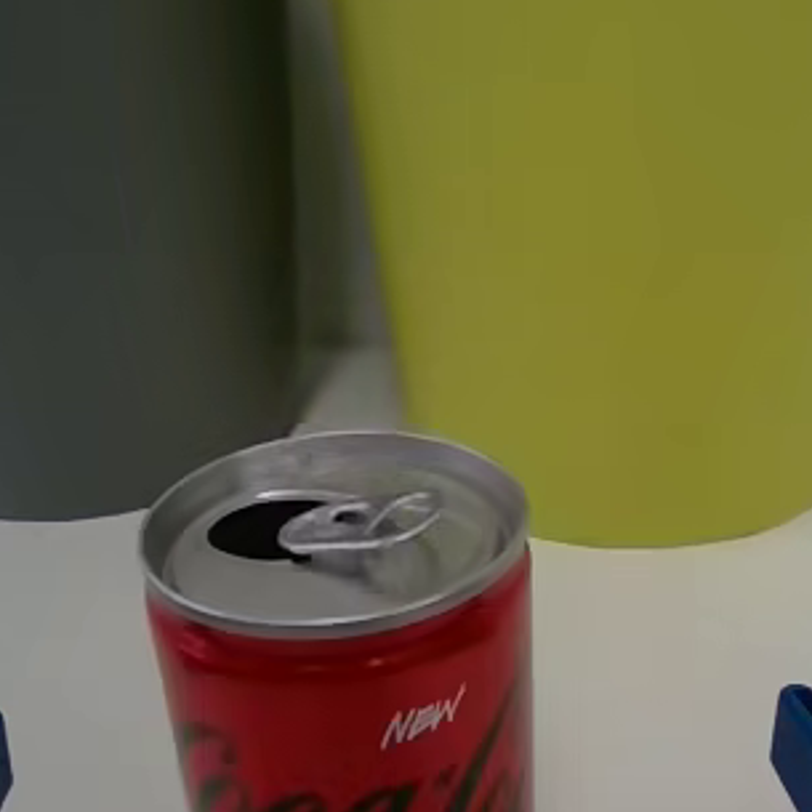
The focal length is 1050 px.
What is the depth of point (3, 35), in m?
0.291
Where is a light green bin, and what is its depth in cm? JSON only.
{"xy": [664, 107], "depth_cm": 25.9}
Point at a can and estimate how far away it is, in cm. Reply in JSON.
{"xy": [347, 800], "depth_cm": 12.4}
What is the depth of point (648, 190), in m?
0.270
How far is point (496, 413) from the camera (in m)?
0.320
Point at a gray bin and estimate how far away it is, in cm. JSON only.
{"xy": [54, 107], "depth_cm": 30.5}
